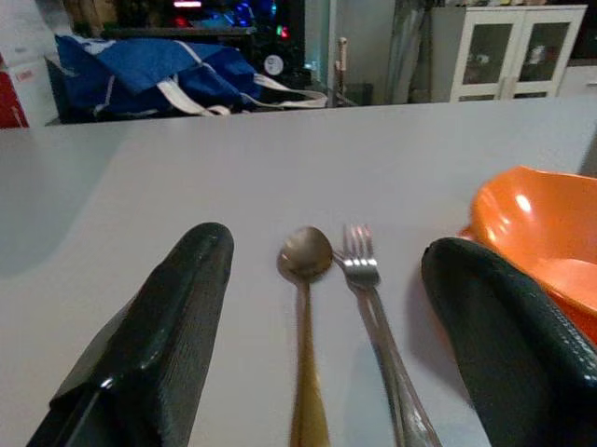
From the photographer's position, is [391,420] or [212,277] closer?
[212,277]

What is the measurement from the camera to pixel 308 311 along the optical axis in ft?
0.818

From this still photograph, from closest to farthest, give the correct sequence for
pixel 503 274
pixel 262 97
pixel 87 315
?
pixel 503 274 < pixel 87 315 < pixel 262 97

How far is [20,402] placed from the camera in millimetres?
191

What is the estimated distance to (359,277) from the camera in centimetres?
27.7

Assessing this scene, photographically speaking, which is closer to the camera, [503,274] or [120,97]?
[503,274]

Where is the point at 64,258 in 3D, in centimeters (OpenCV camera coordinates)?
(-19.1, 2.8, 30.1)

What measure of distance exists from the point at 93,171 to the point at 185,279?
45.7 centimetres

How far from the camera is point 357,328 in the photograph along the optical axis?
237 millimetres

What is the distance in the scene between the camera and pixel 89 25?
0.946m

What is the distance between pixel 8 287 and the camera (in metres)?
0.270

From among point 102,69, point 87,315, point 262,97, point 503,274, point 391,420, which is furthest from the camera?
point 262,97

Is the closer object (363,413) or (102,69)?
(363,413)

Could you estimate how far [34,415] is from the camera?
18.5 cm

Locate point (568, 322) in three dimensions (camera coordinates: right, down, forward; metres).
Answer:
(0.046, 0.017, 0.065)

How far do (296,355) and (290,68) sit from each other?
0.889m

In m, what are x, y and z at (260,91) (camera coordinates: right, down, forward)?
(-0.096, -0.296, 0.852)

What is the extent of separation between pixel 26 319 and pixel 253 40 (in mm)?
865

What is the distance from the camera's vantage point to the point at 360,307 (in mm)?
252

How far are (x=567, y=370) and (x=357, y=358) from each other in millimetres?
168

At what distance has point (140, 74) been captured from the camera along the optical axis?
70.6 cm

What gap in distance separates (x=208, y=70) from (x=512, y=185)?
2.176ft

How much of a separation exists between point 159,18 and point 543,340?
51.16 inches
